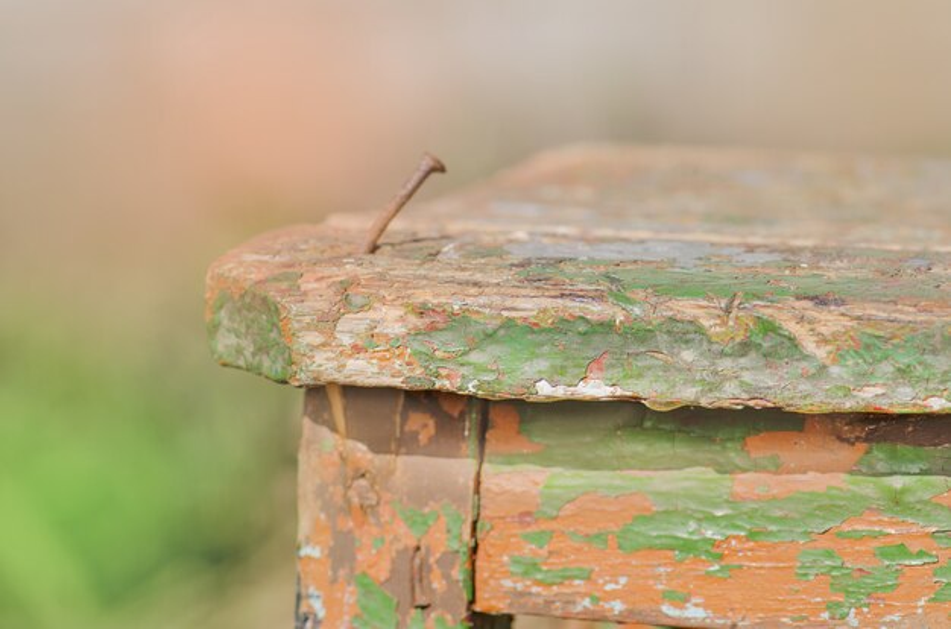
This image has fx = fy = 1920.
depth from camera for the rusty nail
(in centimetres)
The camera is 40 centimetres from the rusty nail.
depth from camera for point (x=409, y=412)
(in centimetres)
The camera is 36 centimetres from point (x=409, y=412).
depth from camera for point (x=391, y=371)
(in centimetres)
The camera is 34 centimetres from point (x=391, y=371).
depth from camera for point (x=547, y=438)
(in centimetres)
The camera is 36 centimetres from point (x=547, y=438).
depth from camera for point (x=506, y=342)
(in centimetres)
The camera is 34 centimetres from point (x=506, y=342).
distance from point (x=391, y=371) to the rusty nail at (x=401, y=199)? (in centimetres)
They're about 7 centimetres apart.
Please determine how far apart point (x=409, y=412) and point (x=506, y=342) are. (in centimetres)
I get 3 centimetres.
